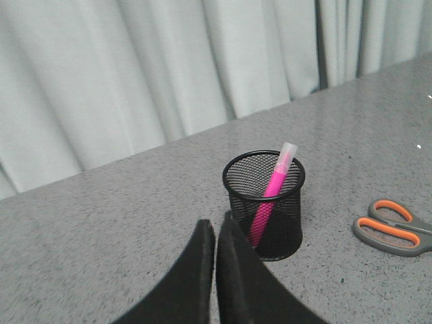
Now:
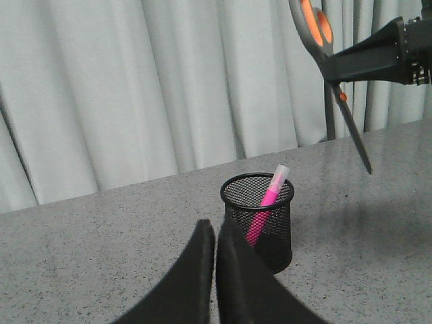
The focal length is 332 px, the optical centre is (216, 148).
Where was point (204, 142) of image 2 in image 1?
[191, 107]
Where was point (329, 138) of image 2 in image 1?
[321, 87]
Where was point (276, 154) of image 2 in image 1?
[269, 111]
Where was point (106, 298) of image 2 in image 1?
[111, 300]
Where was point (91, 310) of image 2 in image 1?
[96, 317]
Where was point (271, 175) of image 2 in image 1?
[276, 152]
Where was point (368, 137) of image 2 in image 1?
[363, 83]
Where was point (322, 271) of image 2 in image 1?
[336, 249]
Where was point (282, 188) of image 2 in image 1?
[290, 168]
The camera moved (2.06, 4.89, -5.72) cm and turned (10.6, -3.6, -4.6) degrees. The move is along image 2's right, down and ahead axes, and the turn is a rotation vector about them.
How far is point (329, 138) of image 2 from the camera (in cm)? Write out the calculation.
Match in image 1: (321, 87)
Lens distortion: small
Without the rotation = (321, 87) rotated by (-10.6, 3.6, 4.6) degrees = (345, 158)
Shift in y = 158 − 138 = 20 px
Pixels from centre = 158 − 148 = 10 px
Depth = (focal length × move down − pixels from centre × move ahead) / shift = (332 × 4.89 − 10 × (-5.72)) / 20 = (1623.48 − (-57.2)) / 20 = 1680.68 / 20 = 84.0 cm
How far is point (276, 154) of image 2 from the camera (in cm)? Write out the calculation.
Match in image 1: (269, 111)
Lens distortion: small
Without the rotation = (269, 111) rotated by (-10.6, 3.6, 4.6) degrees = (291, 178)
Shift in y = 178 − 154 = 24 px
Pixels from centre = 178 − 148 = 30 px
Depth = (focal length × move down − pixels from centre × move ahead) / shift = (332 × 4.89 − 30 × (-5.72)) / 24 = (1623.48 − (-171.6)) / 24 = 1795.08 / 24 = 74.8 cm
